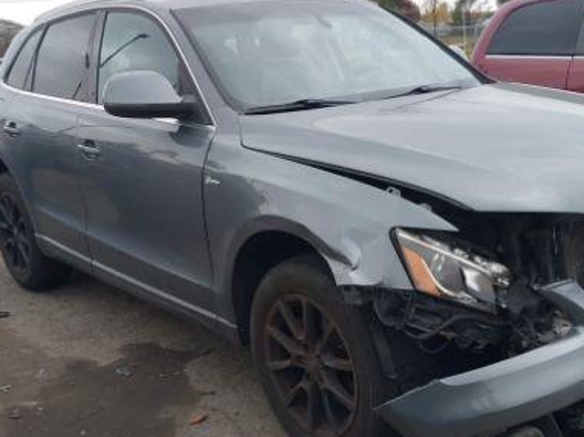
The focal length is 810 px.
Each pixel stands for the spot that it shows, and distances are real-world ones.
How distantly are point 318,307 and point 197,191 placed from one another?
2.84ft

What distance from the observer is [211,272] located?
346 centimetres

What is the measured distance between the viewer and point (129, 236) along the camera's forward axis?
4.03 metres

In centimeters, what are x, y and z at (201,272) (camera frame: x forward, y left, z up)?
(354, 39, -24)

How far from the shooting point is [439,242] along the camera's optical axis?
253 cm

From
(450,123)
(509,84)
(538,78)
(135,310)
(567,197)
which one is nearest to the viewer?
(567,197)

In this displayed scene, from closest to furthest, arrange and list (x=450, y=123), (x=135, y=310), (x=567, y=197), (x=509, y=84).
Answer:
(x=567, y=197)
(x=450, y=123)
(x=509, y=84)
(x=135, y=310)

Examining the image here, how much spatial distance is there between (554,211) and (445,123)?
79 cm

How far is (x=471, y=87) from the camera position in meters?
3.93

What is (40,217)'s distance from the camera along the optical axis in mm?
5025

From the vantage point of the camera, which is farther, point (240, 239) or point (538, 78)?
point (538, 78)

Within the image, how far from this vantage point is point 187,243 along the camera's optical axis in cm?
358

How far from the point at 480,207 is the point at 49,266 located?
372 cm

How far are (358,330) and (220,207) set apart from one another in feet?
2.95

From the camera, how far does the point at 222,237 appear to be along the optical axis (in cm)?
331

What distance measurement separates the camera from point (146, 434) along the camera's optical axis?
3535 mm

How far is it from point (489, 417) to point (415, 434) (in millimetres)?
265

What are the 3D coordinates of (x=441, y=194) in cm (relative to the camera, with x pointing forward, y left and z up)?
(251, -47, 7)

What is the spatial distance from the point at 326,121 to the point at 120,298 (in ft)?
8.71

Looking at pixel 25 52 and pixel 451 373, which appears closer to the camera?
pixel 451 373

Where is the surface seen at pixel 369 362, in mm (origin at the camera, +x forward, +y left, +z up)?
(2646, -255, -478)

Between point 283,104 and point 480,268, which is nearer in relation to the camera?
point 480,268

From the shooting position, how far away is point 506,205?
2.43 m
